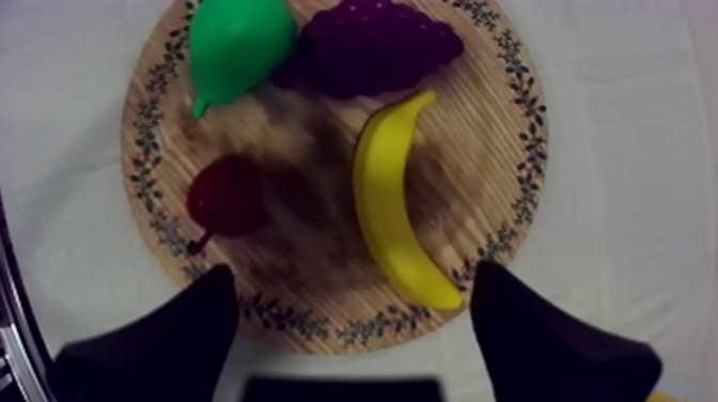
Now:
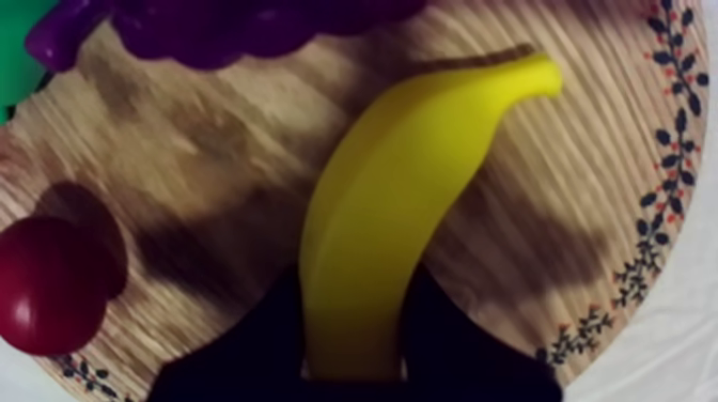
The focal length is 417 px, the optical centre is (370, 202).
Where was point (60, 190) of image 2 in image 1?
[228, 158]
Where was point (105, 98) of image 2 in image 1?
[268, 113]
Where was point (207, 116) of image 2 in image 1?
[323, 125]
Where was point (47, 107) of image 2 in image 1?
[229, 115]
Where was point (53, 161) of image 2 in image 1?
[227, 143]
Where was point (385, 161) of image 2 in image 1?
[406, 135]
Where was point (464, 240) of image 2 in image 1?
[434, 186]
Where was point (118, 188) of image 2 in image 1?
[268, 158]
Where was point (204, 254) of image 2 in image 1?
[311, 193]
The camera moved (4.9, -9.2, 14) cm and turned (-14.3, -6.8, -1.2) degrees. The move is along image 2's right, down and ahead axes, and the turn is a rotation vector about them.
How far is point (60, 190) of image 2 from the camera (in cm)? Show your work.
In image 1: (228, 158)
Lens distortion: too large to triangulate
Estimated depth ≈ 11.8 cm
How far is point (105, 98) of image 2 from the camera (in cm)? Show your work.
In image 1: (268, 113)
Lens distortion: too large to triangulate
Estimated depth ≈ 10.9 cm
